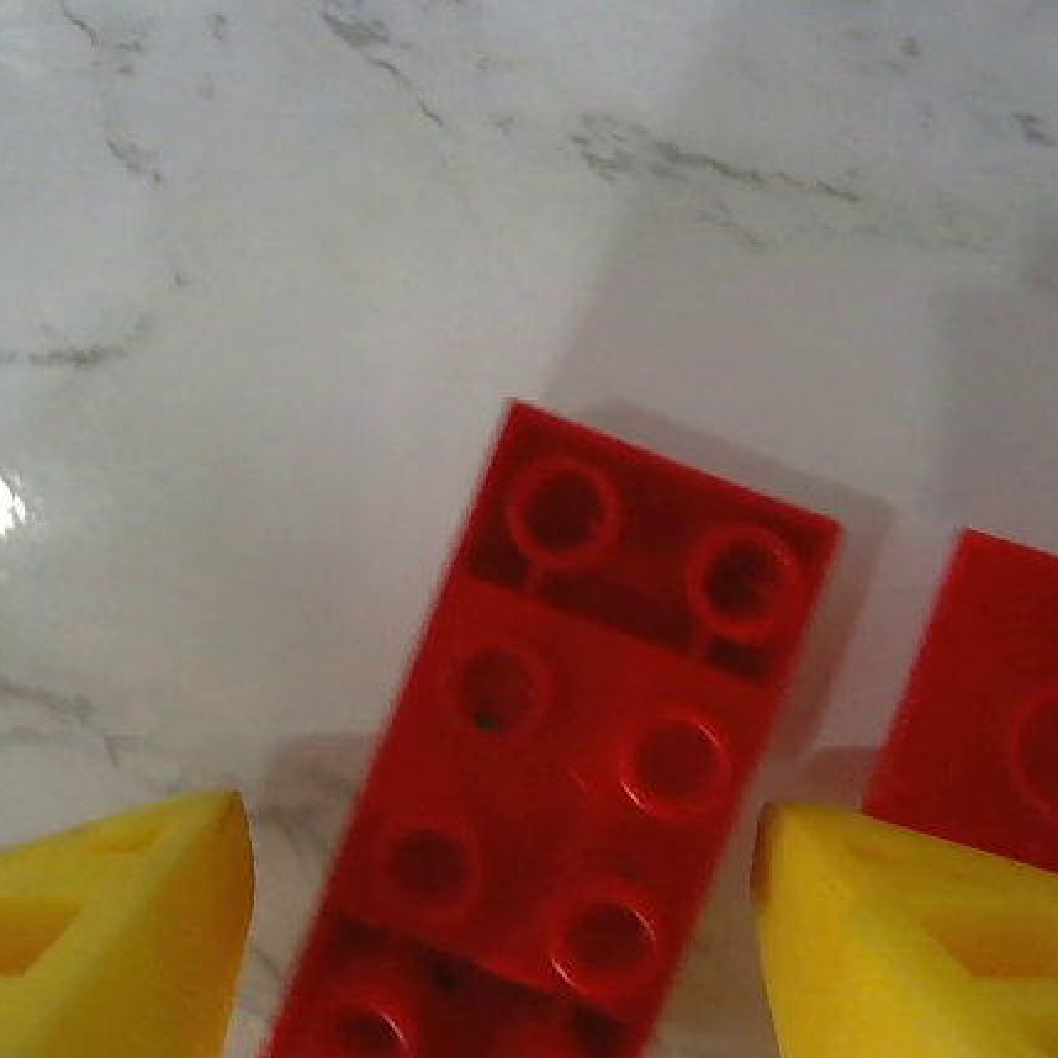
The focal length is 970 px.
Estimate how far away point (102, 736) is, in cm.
10.5
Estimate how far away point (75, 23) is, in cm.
10.4
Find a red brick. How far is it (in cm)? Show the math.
Position in the image: (583, 790)
Edges: (388, 726), (722, 854)
Apparent size = sqrt((722 - 388)^2 + (854 - 726)^2) = 358 px
True size: about 3.1 cm
Distance = focal length * true size / apparent size = 970 * 3.1 / 358 = 8.4 cm
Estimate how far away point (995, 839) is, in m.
0.080
